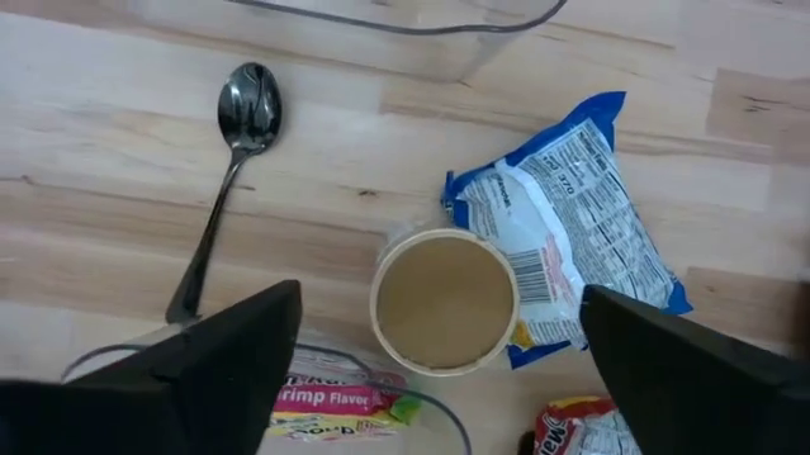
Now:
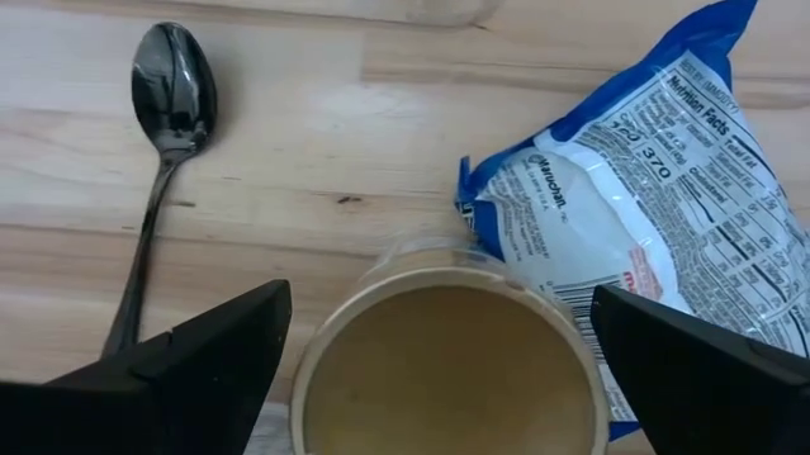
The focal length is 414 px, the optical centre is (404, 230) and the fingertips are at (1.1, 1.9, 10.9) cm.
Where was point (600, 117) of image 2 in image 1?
[536, 152]
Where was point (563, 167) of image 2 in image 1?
[511, 183]
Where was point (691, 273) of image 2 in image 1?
[580, 251]
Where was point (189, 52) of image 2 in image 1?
[268, 86]
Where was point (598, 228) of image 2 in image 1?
[529, 222]
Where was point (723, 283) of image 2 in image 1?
[597, 257]
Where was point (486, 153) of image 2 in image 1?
[463, 169]
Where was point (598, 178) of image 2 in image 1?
[531, 191]
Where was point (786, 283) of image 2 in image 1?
[628, 258]
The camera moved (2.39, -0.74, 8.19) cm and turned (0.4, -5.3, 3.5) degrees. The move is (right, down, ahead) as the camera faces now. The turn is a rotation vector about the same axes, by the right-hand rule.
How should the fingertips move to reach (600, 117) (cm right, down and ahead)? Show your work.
Match in image 1: (536, 152)
Lens distortion: small
Without the rotation = (536, 152) rotated by (-0.4, 5.3, -3.5) degrees = (574, 143)
Disparity in x = 574 − 600 = -26 px
Pixels from centre = 574 − 404 = 170 px
Depth = (focal length × move right − pixels from centre × move ahead) / disparity = (414 × 2.39 − 170 × 8.19) / (-26) = (989.46 − 1392.3) / (-26) = -402.84 / (-26) = 15.5 cm
Right of the camera = (x − centre x) × depth / focal length = (600 − 404) × 15.5 / 414 = 7.3 cm
Down from the camera = (y − centre y) × depth / focal length = (117 − 230) × 15.5 / 414 = -4.2 cm
Offset = (right, down, depth) − fingertips = (7.3, -4.2, 15.5) − (1.1, 1.9, 10.9) = (6.2, -6.1, 4.6) cm
Is that point where the fingertips would close? no
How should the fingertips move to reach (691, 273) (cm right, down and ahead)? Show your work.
Match in image 1: (580, 251)
Lens distortion: small
Without the rotation = (580, 251) rotated by (-0.4, 5.3, -3.5) degrees = (628, 242)
Disparity in x = 628 − 691 = -63 px
Pixels from centre = 628 − 404 = 224 px
Depth = (focal length × move right − pixels from centre × move ahead) / disparity = (414 × 2.39 − 224 × 8.19) / (-63) = (989.46 − 1834.56) / (-63) = -845.1 / (-63) = 13.4 cm
Right of the camera = (x − centre x) × depth / focal length = (691 − 404) × 13.4 / 414 = 9.3 cm
Down from the camera = (y − centre y) × depth / focal length = (273 − 230) × 13.4 / 414 = 1.4 cm
Offset = (right, down, depth) − fingertips = (9.3, 1.4, 13.4) − (1.1, 1.9, 10.9) = (8.2, -0.5, 2.5) cm
Is that point where the fingertips would close? no
